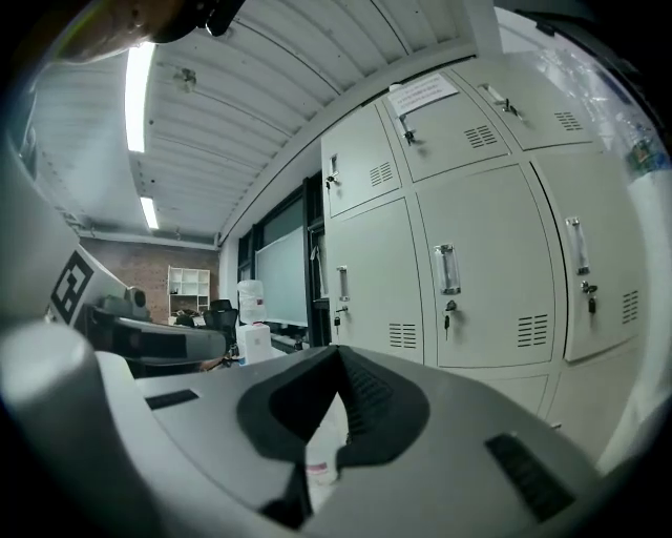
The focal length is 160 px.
> whats closer to the camera the surface at (311, 121) or the surface at (347, 268)
The surface at (347, 268).
> whats closer to the camera the surface at (235, 310) or the surface at (420, 301)
The surface at (420, 301).
> whats closer to the camera the surface at (363, 233) or the surface at (274, 271)
The surface at (363, 233).
> please estimate depth for the surface at (280, 242)
About 2.25 metres.
> I want to know how far the surface at (235, 310) is from the surface at (274, 271).
About 0.86 metres.
